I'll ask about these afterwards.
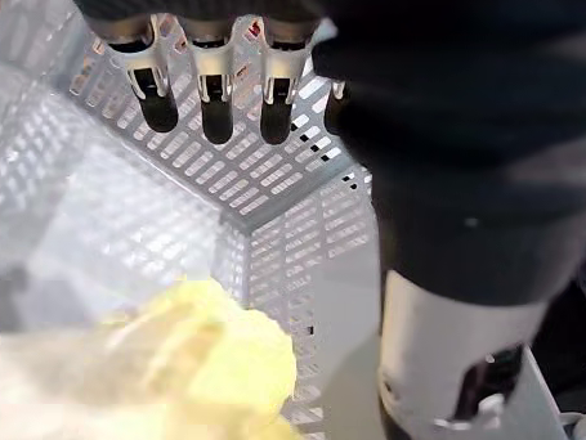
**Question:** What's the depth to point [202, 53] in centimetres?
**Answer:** Roughly 15.5 centimetres.

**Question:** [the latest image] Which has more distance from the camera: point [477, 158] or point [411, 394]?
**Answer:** Point [411, 394].

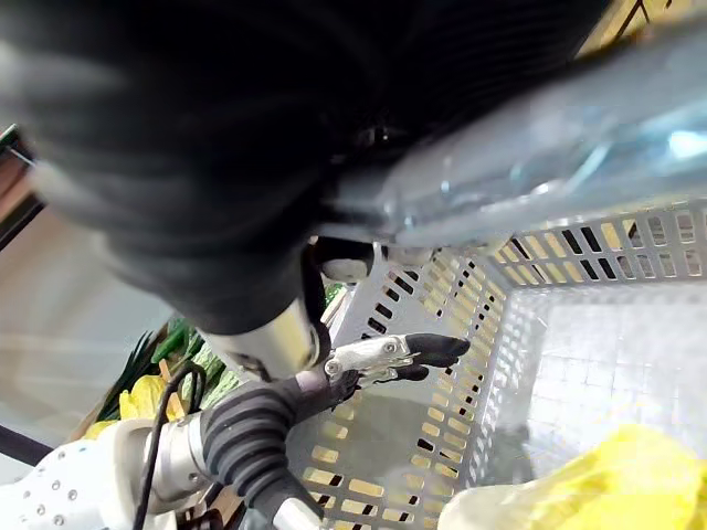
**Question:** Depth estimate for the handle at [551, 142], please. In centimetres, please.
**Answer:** Roughly 4.5 centimetres.

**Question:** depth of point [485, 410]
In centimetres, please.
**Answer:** Roughly 33.7 centimetres.

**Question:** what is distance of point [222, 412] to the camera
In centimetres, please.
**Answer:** Roughly 19.6 centimetres.

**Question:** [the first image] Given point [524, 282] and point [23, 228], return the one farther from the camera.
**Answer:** Point [23, 228].

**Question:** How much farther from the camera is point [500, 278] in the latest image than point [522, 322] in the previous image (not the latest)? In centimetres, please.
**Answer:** 29.0 centimetres.

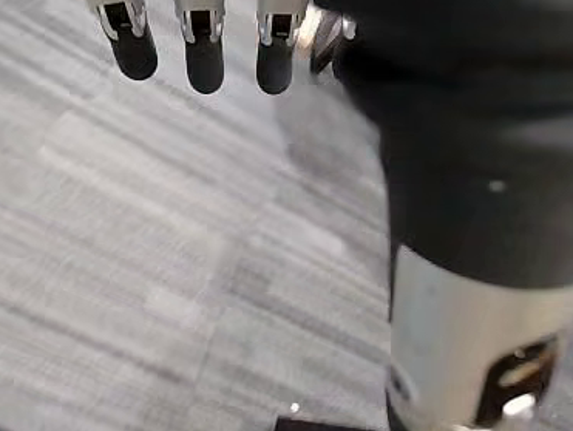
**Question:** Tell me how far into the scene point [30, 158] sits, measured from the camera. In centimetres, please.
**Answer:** Roughly 66.9 centimetres.

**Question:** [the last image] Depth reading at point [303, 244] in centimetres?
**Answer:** Roughly 86.1 centimetres.

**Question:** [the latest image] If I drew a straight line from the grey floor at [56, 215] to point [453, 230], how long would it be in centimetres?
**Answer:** Roughly 69.2 centimetres.

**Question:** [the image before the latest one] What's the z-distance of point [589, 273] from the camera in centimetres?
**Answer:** Roughly 31.9 centimetres.

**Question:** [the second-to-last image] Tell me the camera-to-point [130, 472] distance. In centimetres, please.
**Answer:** Roughly 19.6 centimetres.

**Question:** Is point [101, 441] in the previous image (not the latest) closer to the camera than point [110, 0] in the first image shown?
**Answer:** No.

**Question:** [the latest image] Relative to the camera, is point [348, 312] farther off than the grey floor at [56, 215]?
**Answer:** Yes.

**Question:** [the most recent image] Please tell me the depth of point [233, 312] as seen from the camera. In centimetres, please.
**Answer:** Roughly 74.8 centimetres.

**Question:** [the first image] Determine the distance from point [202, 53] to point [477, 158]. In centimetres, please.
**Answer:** Roughly 12.6 centimetres.

